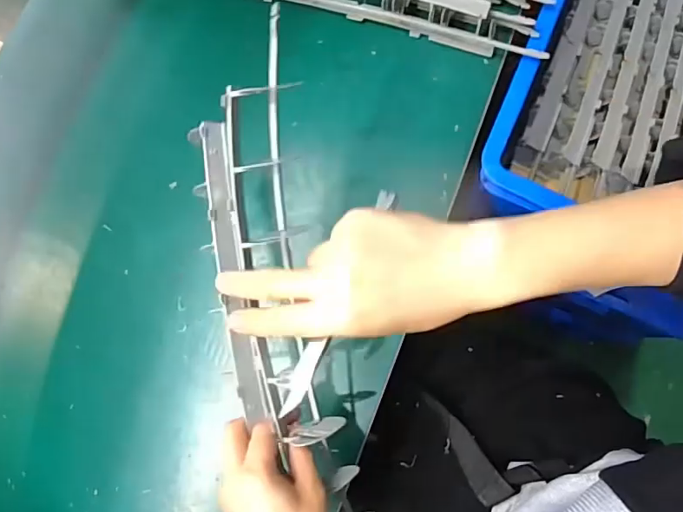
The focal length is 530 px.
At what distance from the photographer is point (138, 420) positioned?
458 mm

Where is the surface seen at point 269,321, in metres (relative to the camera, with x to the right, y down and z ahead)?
(-0.040, 0.036, 0.291)

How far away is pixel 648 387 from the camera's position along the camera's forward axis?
109.6cm

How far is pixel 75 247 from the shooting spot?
0.488 meters

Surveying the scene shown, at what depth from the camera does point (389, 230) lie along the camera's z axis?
276 mm

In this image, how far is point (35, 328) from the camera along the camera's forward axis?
481 millimetres

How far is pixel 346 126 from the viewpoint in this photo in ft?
1.553

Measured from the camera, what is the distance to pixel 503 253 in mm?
275

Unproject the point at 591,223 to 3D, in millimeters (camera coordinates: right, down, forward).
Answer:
(135, -16, 266)

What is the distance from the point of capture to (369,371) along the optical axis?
1.455 ft

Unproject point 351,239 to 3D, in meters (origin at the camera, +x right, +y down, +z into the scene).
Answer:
(0.005, -0.008, 0.274)

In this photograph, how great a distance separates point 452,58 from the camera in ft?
1.546
